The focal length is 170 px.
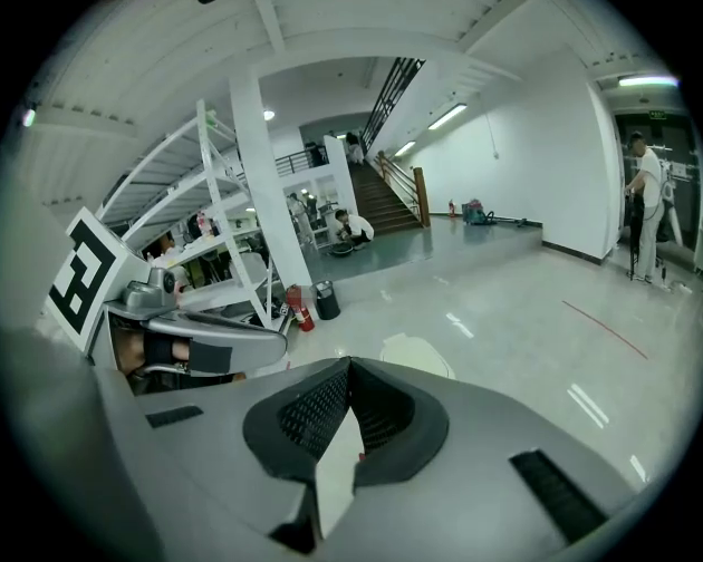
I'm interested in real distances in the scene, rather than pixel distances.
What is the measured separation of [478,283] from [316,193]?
6.413 meters

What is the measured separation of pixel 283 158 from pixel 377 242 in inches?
240.48

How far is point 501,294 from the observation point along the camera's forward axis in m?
1.245

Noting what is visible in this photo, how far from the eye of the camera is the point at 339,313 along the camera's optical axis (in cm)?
166.9

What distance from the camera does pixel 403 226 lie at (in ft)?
11.328

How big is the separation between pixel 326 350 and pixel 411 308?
81.9 cm

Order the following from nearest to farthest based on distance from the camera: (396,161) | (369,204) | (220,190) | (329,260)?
(220,190), (329,260), (369,204), (396,161)

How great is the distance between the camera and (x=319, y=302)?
1570 millimetres

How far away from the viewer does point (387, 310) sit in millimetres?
1531

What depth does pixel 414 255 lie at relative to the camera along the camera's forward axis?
1.881 m

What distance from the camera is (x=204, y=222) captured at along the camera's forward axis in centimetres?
92.1

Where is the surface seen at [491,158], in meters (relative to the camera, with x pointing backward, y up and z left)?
(-2.188, 2.299, -2.644)

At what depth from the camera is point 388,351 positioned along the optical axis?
2.028ft

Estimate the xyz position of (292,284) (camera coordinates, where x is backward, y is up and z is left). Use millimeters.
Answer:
(-1403, -34, 502)

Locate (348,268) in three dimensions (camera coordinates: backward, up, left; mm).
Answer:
(-1988, 152, 33)

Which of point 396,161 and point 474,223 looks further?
point 396,161

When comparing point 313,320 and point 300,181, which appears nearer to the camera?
point 313,320

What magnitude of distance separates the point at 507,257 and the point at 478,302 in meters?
1.234

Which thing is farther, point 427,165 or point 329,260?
point 427,165

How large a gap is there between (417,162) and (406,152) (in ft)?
2.655

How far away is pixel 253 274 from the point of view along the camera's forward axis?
3.839ft

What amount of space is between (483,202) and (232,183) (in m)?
4.178

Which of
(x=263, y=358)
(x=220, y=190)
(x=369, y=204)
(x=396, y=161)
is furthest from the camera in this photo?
(x=396, y=161)
